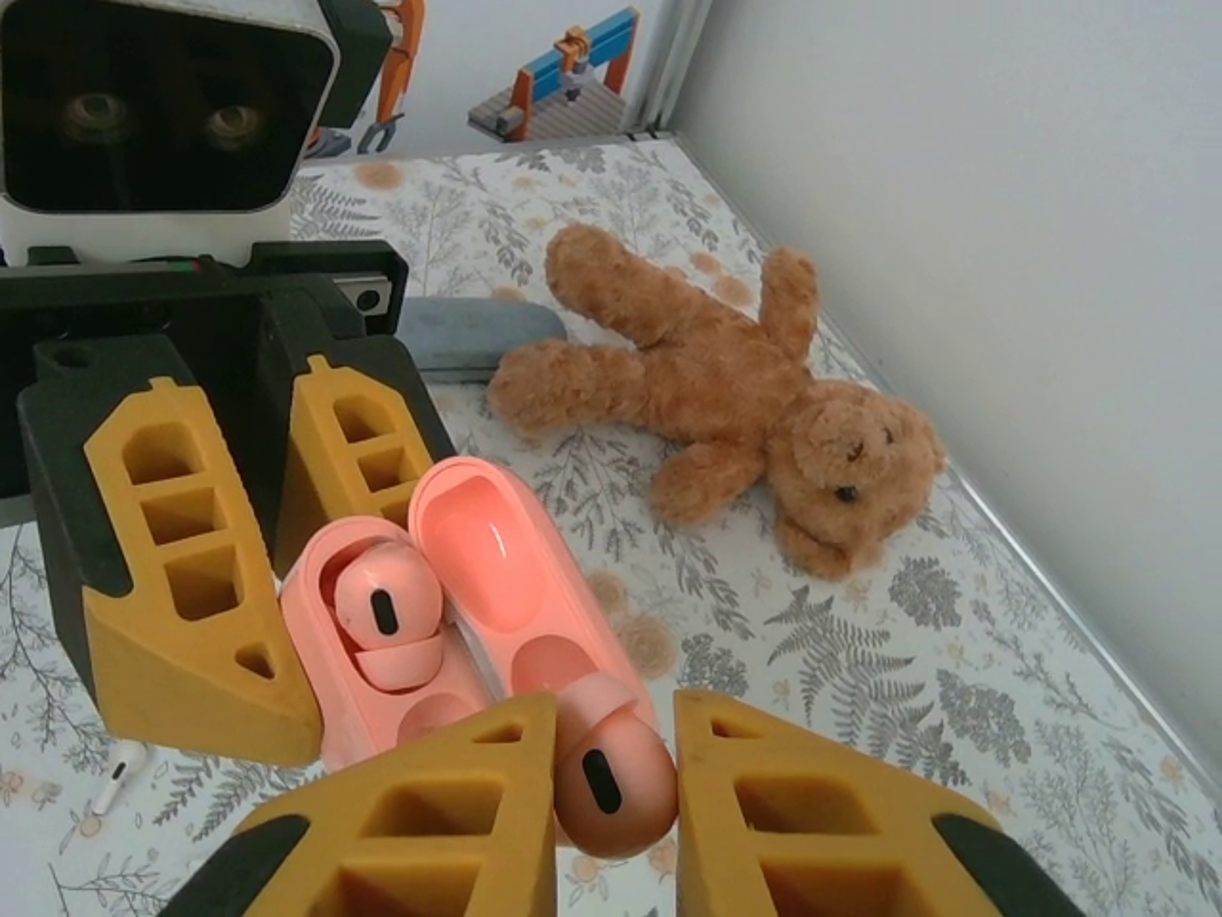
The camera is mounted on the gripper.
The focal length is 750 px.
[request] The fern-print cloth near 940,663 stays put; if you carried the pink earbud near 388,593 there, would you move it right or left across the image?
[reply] Right
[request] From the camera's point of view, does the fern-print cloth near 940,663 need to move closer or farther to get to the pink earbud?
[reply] Closer
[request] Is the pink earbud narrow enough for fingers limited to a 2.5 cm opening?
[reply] Yes
